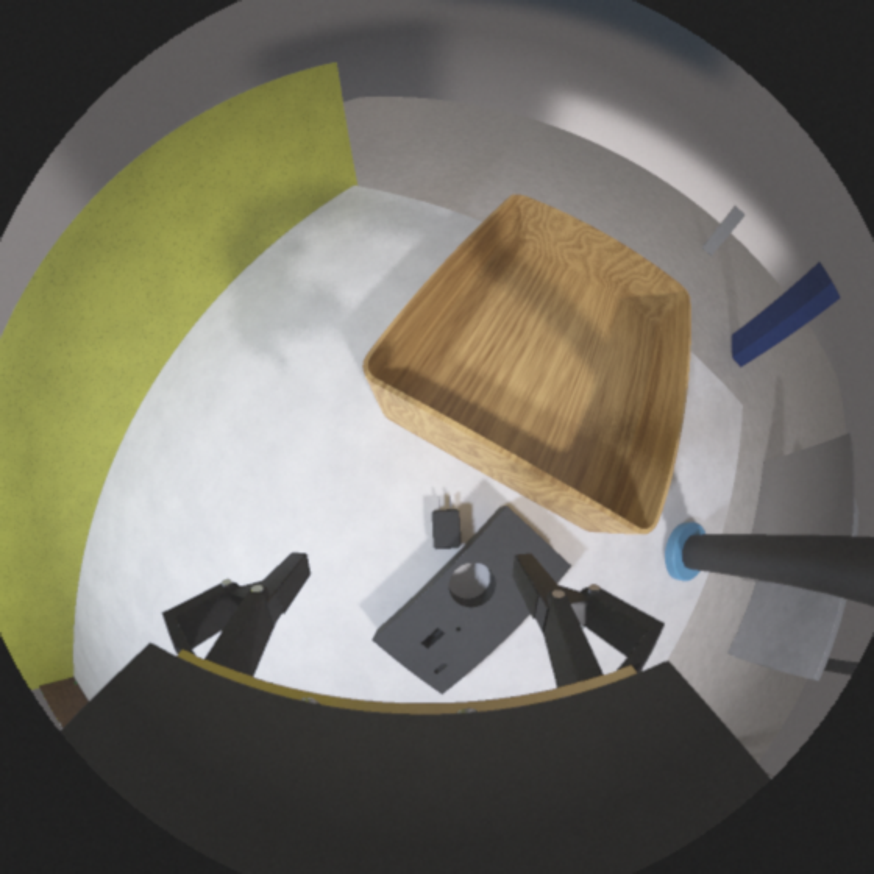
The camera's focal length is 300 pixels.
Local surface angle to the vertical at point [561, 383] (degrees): 90
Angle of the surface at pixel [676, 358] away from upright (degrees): 0
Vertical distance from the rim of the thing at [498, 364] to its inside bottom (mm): 102
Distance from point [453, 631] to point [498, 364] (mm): 326
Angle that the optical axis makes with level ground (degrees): 75
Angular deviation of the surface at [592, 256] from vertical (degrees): 0
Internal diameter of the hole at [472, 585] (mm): 50
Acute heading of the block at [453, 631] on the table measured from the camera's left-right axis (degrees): 46
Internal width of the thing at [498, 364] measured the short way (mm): 318
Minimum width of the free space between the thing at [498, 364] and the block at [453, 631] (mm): 25
